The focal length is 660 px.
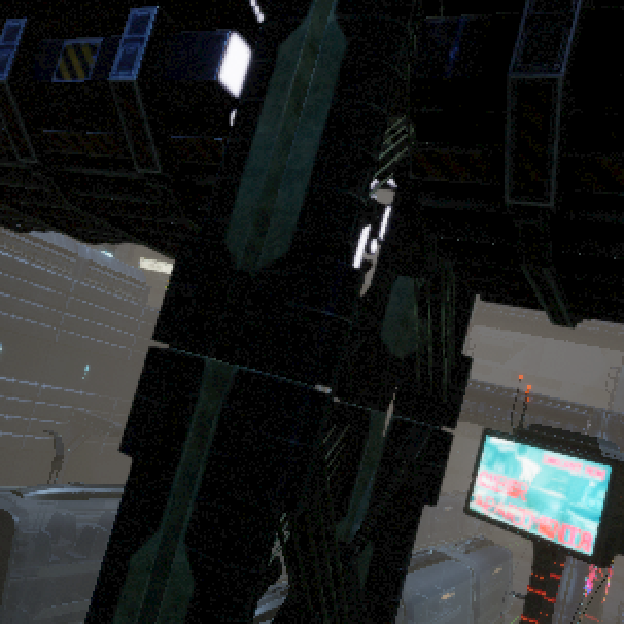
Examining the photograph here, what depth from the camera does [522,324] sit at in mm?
57576

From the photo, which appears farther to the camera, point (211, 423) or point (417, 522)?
point (417, 522)

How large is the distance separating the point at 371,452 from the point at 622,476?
5394mm

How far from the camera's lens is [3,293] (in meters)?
32.1

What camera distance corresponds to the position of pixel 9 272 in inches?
1268

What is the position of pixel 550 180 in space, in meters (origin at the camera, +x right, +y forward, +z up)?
(1.16, 3.31, 0.64)

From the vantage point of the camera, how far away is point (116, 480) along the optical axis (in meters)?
41.7

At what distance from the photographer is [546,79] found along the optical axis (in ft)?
10.0

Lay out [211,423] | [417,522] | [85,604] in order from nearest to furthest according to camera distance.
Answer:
[211,423], [417,522], [85,604]

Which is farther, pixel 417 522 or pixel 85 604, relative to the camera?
pixel 85 604

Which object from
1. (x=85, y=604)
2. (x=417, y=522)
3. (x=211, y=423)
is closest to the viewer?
(x=211, y=423)

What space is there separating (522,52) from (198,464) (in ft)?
8.66

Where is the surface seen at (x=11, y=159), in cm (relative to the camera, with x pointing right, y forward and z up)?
(-265, 566, 133)

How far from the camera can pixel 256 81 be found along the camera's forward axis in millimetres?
3919

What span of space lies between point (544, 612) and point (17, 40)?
1280 centimetres

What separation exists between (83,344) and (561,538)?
32020 mm

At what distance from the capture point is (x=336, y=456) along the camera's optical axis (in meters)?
5.74

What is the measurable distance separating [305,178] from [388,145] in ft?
7.63

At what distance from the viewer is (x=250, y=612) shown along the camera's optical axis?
10.8 ft

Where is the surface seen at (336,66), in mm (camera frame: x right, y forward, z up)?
(125, 3676, 1349)

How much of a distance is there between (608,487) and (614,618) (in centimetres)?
4580

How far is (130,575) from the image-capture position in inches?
136
